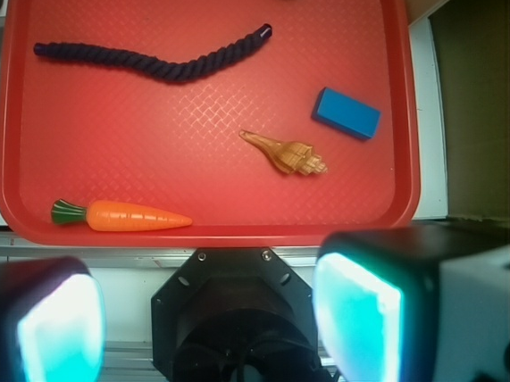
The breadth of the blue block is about 3 cm.
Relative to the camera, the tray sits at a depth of 28 cm.
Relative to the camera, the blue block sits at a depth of 28 cm.
